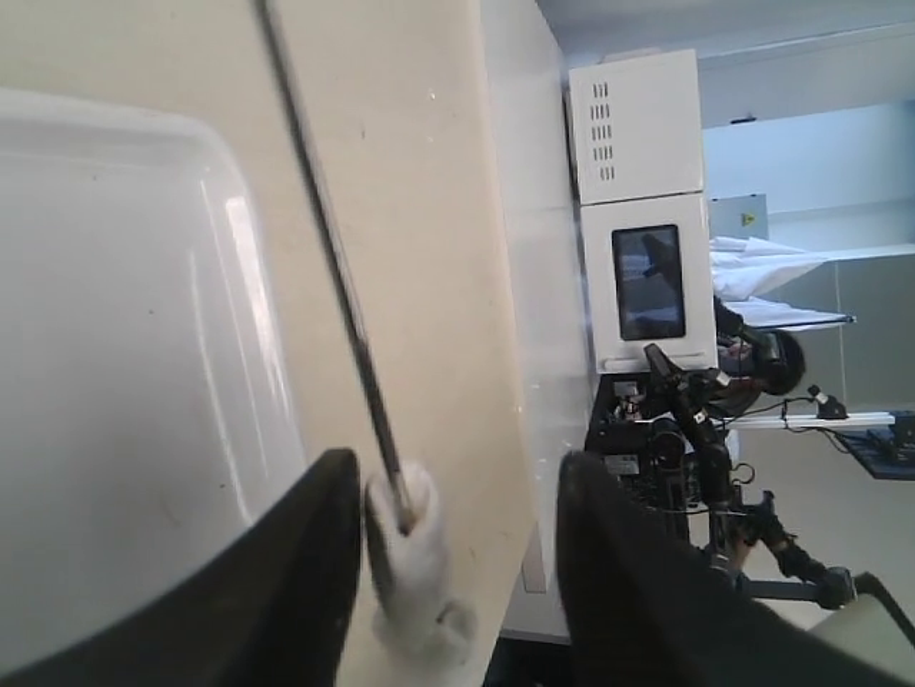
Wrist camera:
- Is the separation between the skewer at (328, 242) and the tool tip below 20 inches? Write 1 for yes and 0 for no.
- 1
